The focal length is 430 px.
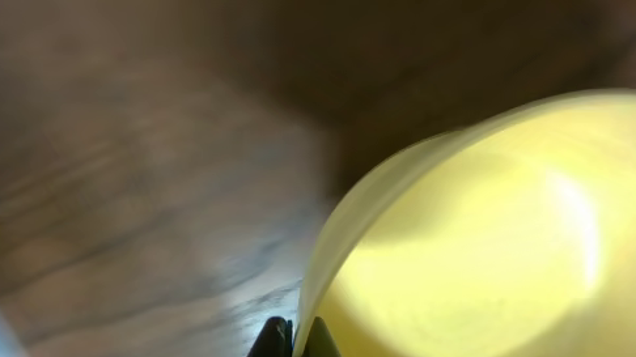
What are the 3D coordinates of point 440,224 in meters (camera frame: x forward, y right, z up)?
(0.143, 0.040, -0.015)

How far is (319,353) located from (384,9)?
12.0 cm

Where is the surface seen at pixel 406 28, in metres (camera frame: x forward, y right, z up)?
(0.151, 0.030, 0.052)

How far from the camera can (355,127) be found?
15.7cm

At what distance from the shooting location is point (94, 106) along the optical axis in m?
0.160

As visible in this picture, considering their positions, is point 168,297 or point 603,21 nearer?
point 603,21

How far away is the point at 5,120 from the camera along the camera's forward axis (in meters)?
0.163

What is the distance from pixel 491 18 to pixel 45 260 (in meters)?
0.198

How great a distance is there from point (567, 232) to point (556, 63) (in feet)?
0.188

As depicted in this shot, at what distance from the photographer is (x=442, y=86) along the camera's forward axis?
0.154 meters

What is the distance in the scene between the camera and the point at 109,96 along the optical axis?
159mm

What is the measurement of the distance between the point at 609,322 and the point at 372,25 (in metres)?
0.125

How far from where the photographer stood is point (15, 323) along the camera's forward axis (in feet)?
0.586

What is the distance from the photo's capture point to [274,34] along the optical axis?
153mm

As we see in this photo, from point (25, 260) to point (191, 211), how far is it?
0.080 metres

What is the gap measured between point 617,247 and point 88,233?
0.192 meters

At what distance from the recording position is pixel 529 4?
14.8 centimetres

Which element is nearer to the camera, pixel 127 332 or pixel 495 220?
pixel 495 220

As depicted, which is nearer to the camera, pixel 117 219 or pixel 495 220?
pixel 495 220

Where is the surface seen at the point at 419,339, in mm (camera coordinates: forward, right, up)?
(145, 34, -55)

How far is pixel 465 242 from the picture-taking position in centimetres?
14.5
